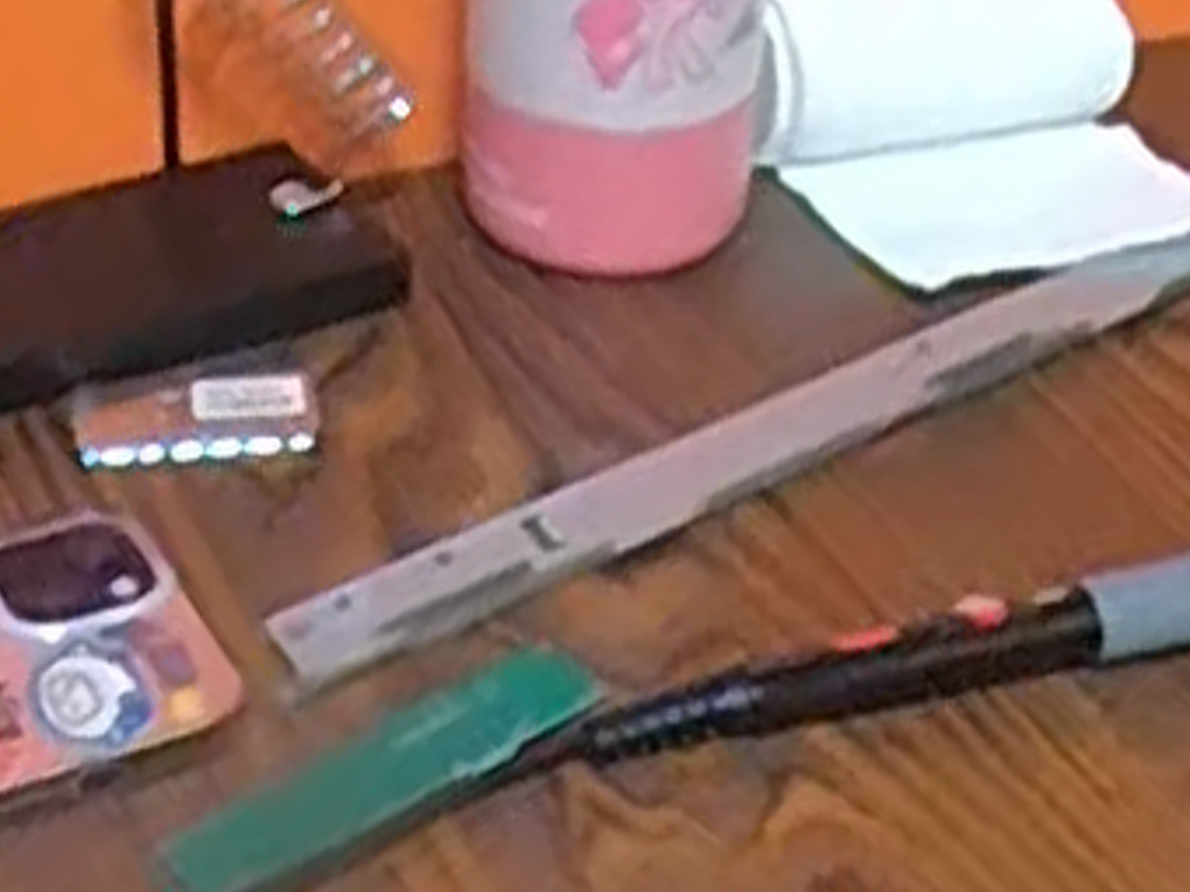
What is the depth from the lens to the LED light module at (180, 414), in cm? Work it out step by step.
Edges: (72, 429), (319, 411)
True size across the line of sight: about 5.5 cm
Size in pixels = sqrt((319 - 72)^2 + (429 - 411)^2) = 248 px
Focal length: about 2300 px
Distance from the camera = focal length * true size / size in pixels = 2300 * 5.5 / 248 = 51.0 cm
